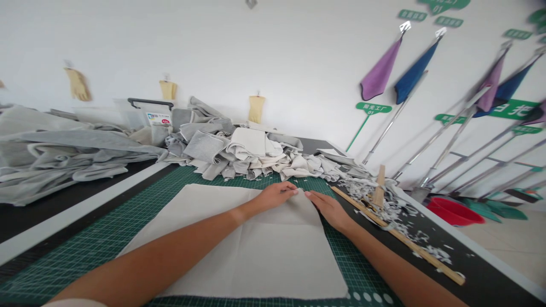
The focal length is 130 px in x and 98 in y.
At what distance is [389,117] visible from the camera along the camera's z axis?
1.226 m

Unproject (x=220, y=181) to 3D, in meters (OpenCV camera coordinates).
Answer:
(-0.180, 0.141, 0.472)

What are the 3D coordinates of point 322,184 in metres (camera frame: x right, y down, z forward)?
(0.217, 0.175, 0.539)

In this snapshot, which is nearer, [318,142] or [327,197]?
[327,197]

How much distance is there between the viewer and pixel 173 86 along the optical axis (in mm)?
1094

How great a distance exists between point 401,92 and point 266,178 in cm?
139.4

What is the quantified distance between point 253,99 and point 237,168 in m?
0.886

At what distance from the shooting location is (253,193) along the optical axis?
425 mm

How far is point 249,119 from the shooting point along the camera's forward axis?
46.90 inches

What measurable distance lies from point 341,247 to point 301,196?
0.163 m

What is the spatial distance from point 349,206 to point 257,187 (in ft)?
1.067

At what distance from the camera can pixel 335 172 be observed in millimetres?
593

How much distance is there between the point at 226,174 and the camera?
0.500 meters

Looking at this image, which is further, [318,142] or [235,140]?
[318,142]

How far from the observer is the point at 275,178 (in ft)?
1.745

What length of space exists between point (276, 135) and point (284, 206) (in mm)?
436

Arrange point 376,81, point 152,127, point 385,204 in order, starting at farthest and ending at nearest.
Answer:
1. point 376,81
2. point 152,127
3. point 385,204

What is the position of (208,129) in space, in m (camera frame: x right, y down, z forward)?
(-0.273, -0.132, 0.577)

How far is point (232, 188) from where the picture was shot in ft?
1.431

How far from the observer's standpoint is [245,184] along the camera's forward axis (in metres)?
0.477

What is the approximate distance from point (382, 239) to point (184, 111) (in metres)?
0.960

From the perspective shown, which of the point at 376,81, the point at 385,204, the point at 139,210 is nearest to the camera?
the point at 139,210
